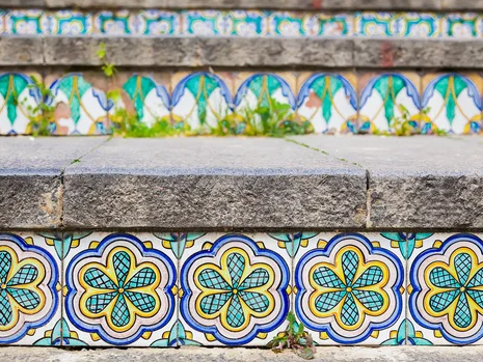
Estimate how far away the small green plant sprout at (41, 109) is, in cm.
208.4
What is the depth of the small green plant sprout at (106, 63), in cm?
208.6
